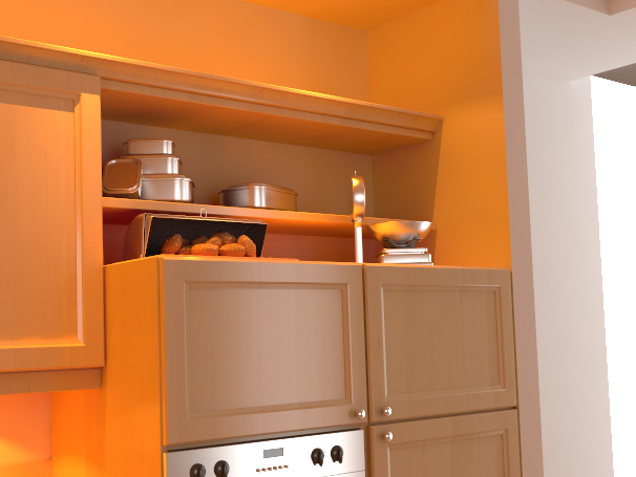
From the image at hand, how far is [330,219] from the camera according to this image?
2761 millimetres

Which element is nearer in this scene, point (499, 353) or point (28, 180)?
point (28, 180)

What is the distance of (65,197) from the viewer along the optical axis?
2.22m

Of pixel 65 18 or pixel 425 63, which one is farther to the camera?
pixel 425 63

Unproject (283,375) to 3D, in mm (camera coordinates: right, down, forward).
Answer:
(-82, 331, 2234)

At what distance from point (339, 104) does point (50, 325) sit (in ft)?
3.63

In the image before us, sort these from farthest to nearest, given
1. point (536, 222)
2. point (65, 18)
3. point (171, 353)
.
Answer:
1. point (536, 222)
2. point (65, 18)
3. point (171, 353)

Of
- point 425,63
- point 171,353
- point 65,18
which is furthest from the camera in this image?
point 425,63

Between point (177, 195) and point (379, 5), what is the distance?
1067 millimetres

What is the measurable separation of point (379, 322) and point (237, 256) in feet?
1.38

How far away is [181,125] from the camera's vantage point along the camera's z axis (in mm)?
2758

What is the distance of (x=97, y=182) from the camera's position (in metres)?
2.26

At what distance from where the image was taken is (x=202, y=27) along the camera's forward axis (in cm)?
291

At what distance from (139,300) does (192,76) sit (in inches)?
26.2

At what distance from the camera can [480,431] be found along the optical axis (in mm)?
2638

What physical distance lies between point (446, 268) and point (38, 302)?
112 cm

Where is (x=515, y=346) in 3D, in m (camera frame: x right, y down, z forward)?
(0.59, 0.32, 2.78)

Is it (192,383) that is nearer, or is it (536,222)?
(192,383)

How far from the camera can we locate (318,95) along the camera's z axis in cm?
272

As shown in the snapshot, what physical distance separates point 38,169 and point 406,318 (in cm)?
103

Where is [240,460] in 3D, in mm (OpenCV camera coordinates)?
(-177, 510, 2121)

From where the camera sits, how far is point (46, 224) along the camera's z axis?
7.14ft

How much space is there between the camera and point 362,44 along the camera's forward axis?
3341 millimetres
